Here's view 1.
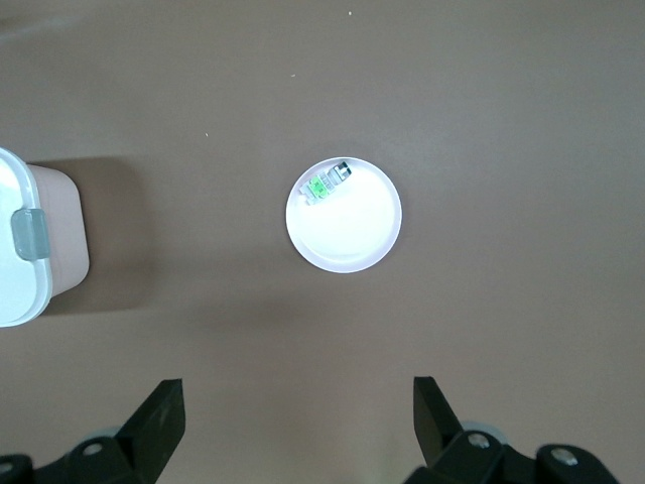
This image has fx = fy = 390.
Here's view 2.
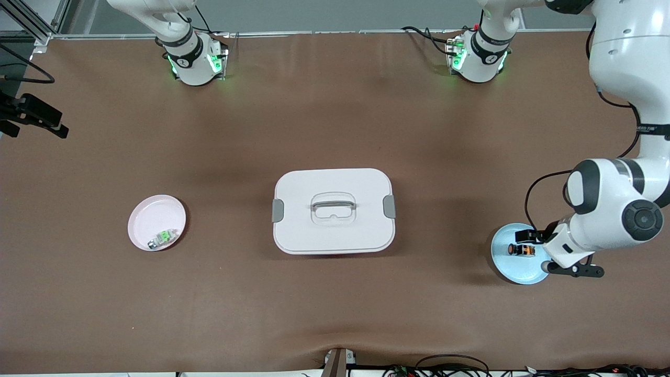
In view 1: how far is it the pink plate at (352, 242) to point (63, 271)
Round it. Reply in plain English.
I get 43 centimeters.

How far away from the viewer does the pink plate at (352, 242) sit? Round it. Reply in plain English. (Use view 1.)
Somewhere near 64 centimeters.

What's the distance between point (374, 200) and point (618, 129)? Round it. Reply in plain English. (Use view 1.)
Looks like 41 centimeters.

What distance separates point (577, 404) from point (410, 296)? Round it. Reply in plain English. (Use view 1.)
Roughly 35 centimeters.

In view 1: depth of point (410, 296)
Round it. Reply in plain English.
Roughly 66 centimeters.

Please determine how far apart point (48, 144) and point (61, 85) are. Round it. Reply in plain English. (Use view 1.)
10 centimeters or so.

